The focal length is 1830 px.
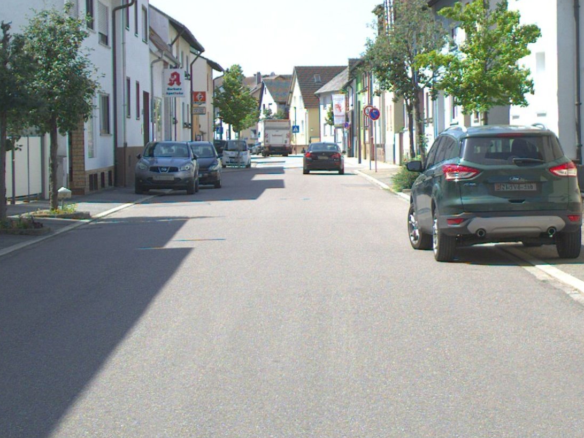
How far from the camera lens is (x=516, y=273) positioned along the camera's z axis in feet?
68.2

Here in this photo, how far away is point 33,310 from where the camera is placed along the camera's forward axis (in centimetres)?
1696

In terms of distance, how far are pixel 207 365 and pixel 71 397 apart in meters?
1.54

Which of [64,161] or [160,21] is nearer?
[64,161]

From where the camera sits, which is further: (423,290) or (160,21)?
(160,21)

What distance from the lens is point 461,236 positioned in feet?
74.5

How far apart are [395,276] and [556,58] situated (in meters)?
21.7

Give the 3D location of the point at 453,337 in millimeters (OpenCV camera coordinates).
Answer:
(1268, 921, 14392)

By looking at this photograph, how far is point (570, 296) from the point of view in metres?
18.0

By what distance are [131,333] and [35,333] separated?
3.03 feet

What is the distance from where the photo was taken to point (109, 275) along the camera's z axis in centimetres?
2119

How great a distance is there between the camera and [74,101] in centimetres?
3767

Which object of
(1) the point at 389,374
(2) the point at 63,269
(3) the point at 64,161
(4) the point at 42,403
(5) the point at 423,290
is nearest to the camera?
(4) the point at 42,403

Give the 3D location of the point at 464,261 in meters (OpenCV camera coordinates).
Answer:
(2.13, 0.52, 22.72)

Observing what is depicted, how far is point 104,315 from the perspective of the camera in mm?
16267

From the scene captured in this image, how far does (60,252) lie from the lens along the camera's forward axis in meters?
26.2

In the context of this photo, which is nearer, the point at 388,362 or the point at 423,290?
the point at 388,362

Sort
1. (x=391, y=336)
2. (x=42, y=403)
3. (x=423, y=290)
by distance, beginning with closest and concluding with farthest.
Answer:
(x=42, y=403)
(x=391, y=336)
(x=423, y=290)

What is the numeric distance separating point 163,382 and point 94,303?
19.9 ft

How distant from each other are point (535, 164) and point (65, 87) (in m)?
17.3

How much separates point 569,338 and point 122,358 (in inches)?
143

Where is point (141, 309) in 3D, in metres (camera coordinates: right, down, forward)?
(-1.37, 0.82, 16.72)

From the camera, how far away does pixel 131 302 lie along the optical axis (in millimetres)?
17373
